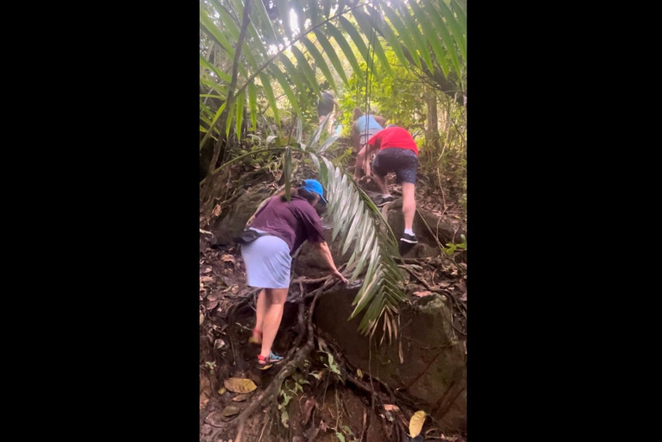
the woman in purple shirt at (279,257) measured length (feet) ... 4.7
length of the large rock at (418,353) (feet) ... 4.2
the light blue skirt at (267,262) est. width (feet) ... 1.5
